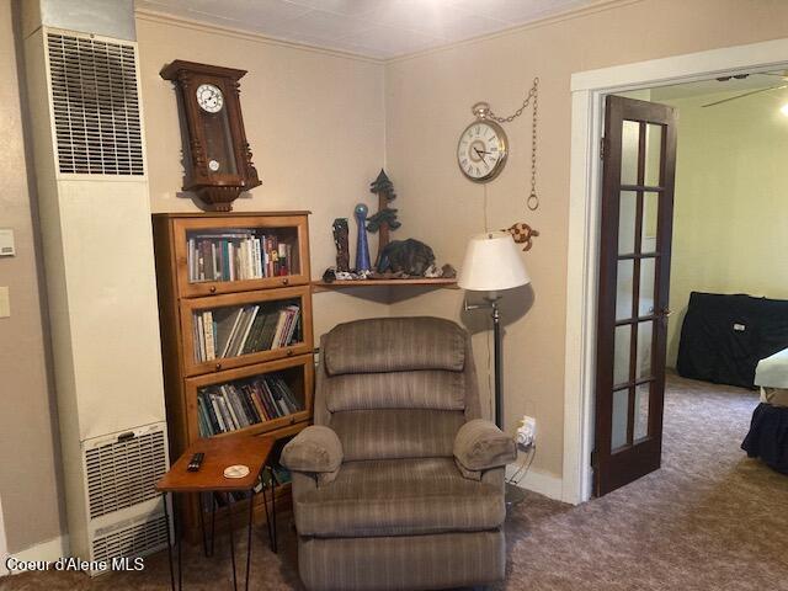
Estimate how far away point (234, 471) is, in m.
2.213
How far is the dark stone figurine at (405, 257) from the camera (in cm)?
343.8
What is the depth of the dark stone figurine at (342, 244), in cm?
345.7
